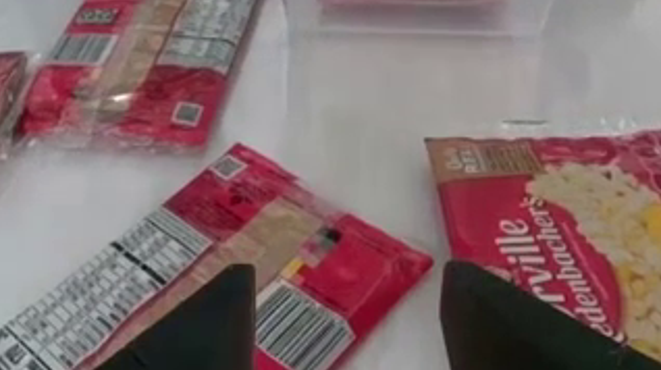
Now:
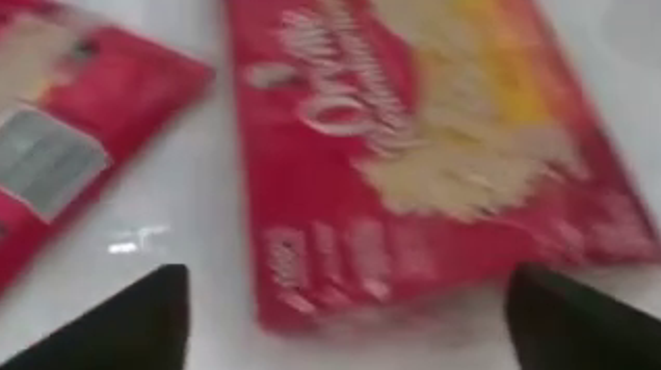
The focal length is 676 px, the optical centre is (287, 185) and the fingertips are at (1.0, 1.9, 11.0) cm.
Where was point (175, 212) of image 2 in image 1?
out of view
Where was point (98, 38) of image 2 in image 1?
[338, 224]
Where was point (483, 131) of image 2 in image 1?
out of view
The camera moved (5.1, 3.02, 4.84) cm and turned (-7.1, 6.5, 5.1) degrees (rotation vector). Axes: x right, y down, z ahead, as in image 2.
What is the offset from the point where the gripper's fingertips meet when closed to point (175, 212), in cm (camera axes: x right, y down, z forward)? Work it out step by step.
In image 1: out of view, so can't triangulate
Depth ≈ 19.4 cm
Right of the camera = (x - centre x) * depth / focal length = (175 - 287) * 19.4 / 676 = -3.2 cm
Down from the camera = (y - centre y) * depth / focal length = (212 - 185) * 19.4 / 676 = 0.8 cm
Offset = (right, down, depth) - fingertips = (-3.2, 0.8, 19.4) - (1.0, 1.9, 11.0) = (-4.2, -1.1, 8.4) cm
Between the fingers? no
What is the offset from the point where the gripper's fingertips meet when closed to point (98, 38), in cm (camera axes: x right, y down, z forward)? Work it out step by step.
In image 1: (338, 224)
Lens distortion: small
Corrected for the turn = (338, 224) rotated by (7.1, -6.5, -5.1) degrees = (261, 139)
Disparity in x = 261 - 98 = 163 px
Pixels from centre = 261 - 287 = -26 px
Depth = (focal length * move right - pixels from centre * move ahead) / disparity = (676 * 5.1 - (-26) * 4.84) / 163 = (3447.6 - (-125.84)) / 163 = 3573.44 / 163 = 21.9 cm
Right of the camera = (x - centre x) * depth / focal length = (98 - 287) * 21.9 / 676 = -6.1 cm
Down from the camera = (y - centre y) * depth / focal length = (38 - 185) * 21.9 / 676 = -4.8 cm
Offset = (right, down, depth) - fingertips = (-6.1, -4.8, 21.9) - (1.0, 1.9, 11.0) = (-7.1, -6.7, 10.9) cm
Between the fingers? no
